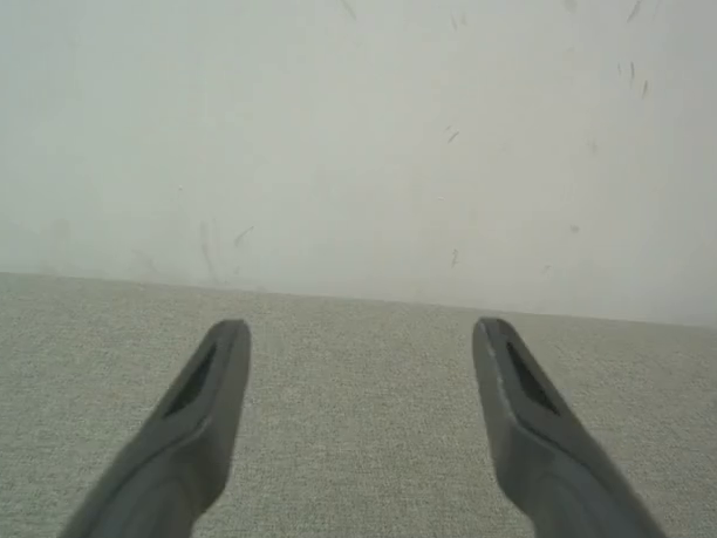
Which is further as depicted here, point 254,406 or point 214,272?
point 214,272

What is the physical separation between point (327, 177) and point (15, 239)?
32.6 cm

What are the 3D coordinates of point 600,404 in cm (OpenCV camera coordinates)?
(13.6, 7.6, 32.0)

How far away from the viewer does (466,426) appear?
11.81 inches

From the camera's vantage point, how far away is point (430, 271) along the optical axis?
24.09 inches

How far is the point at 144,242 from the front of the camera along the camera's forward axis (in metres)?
0.598

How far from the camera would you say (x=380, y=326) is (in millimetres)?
385

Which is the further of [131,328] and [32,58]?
[32,58]

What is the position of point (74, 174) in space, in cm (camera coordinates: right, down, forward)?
(-27.6, -9.3, 56.6)

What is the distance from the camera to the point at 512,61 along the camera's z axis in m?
0.518

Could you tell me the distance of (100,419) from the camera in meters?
0.288

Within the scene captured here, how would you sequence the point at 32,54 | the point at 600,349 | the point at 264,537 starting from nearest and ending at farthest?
the point at 264,537, the point at 600,349, the point at 32,54

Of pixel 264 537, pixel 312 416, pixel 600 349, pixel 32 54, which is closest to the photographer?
pixel 264 537

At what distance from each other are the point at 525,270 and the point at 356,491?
0.408m

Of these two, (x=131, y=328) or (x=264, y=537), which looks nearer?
(x=264, y=537)

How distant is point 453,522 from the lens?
0.247 metres

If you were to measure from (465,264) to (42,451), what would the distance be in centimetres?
43.6

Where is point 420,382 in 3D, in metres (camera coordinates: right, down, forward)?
(0.035, 0.065, 0.331)

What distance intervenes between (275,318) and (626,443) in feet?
0.731

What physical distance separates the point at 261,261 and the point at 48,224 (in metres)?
0.216

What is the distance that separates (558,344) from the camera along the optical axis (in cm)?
37.9

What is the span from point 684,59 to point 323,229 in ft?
1.250

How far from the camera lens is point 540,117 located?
0.539m
